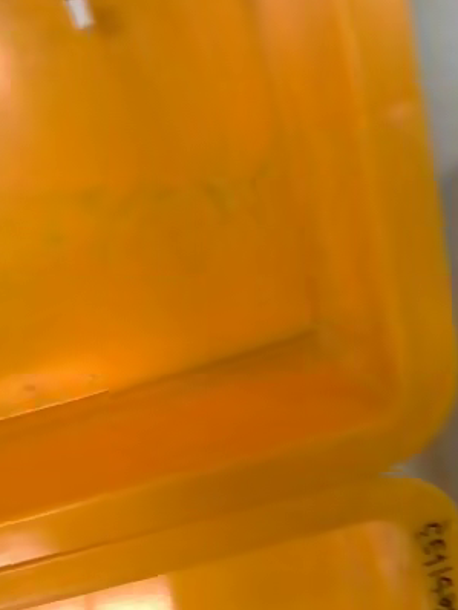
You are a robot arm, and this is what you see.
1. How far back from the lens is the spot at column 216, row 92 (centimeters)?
about 19.9 cm
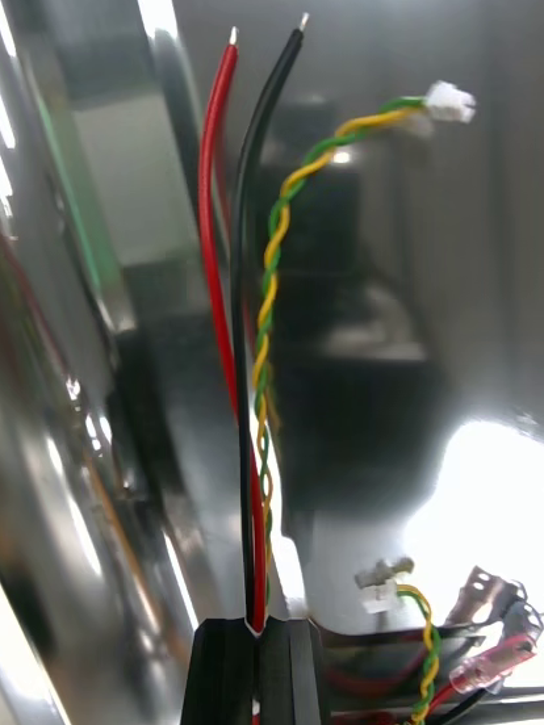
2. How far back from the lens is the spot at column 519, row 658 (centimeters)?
about 11.6 cm
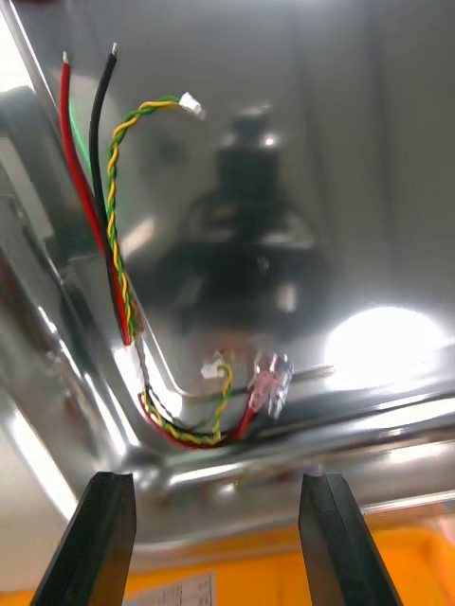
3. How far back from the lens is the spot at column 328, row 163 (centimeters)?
about 12.3 cm
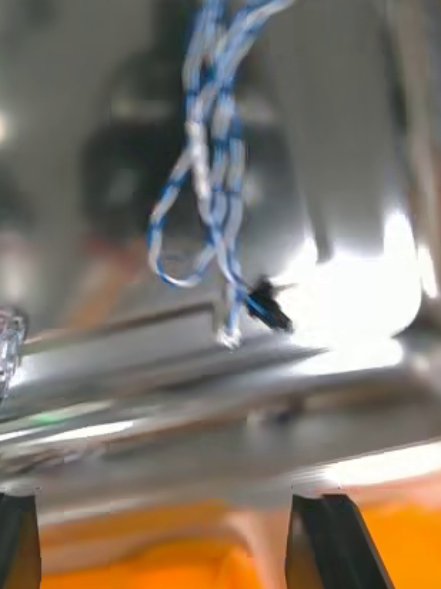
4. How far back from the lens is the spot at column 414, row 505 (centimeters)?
about 21.6 cm
